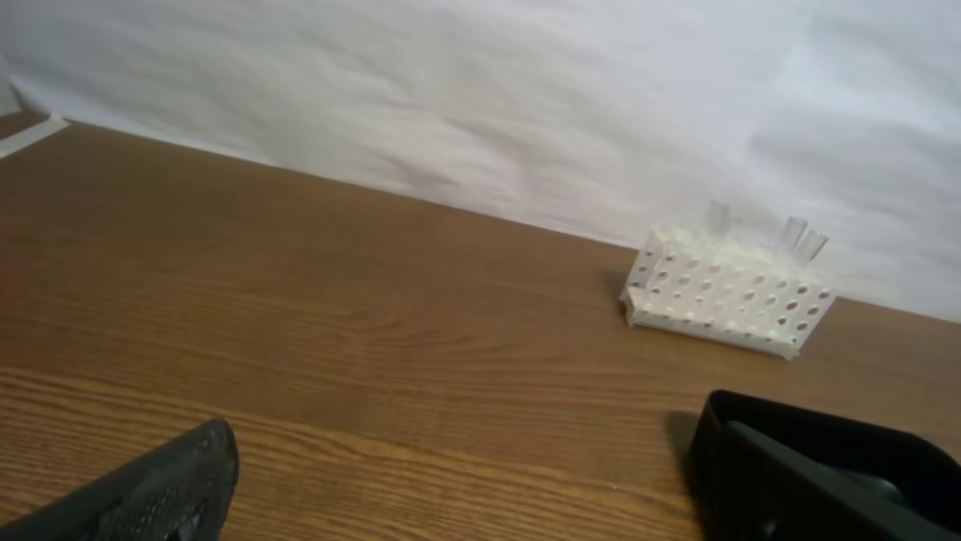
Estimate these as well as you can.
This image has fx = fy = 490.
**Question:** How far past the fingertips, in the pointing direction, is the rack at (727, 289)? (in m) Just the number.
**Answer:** 0.337

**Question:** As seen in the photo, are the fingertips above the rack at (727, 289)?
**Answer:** no

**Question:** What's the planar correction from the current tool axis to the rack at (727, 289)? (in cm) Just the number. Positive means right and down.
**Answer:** 23.2, 14.2

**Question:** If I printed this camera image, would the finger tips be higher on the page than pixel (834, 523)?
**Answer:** yes

